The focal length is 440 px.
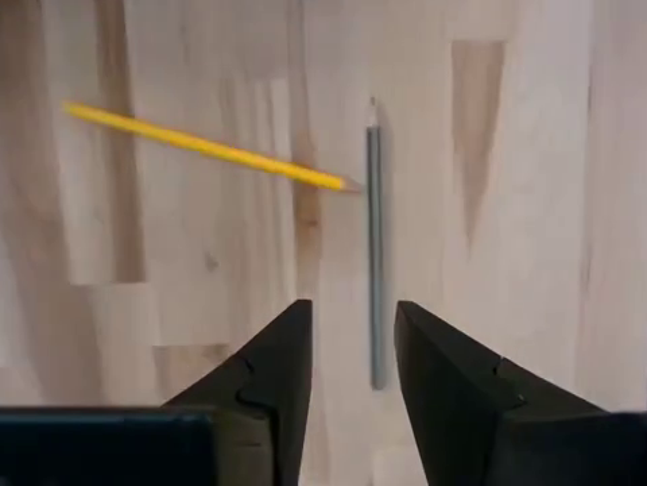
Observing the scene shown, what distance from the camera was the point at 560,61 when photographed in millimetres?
256

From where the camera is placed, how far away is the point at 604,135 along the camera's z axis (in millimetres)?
264

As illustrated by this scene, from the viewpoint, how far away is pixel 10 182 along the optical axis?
0.248m

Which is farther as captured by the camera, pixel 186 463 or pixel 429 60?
pixel 429 60

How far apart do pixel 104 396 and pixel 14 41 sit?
21.3cm

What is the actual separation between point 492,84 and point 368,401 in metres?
0.210

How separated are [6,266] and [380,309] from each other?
0.226m

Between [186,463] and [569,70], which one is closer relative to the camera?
[186,463]

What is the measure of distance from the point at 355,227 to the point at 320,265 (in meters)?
0.031

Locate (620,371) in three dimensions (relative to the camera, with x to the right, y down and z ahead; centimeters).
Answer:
(20.0, 8.7, 29.1)

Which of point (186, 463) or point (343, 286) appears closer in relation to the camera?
point (186, 463)

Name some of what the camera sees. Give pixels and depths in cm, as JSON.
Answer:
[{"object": "yellow pencil", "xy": [210, 146], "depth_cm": 24.7}, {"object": "grey pencil", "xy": [374, 243], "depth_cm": 26.6}]

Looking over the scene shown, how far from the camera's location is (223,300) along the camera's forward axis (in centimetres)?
26.6

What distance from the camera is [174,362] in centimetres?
27.0

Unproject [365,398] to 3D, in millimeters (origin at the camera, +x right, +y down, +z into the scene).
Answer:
(28, 102, 284)

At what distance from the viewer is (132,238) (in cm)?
25.7

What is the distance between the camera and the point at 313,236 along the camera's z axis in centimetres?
26.3

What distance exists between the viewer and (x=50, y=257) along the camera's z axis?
0.837 feet
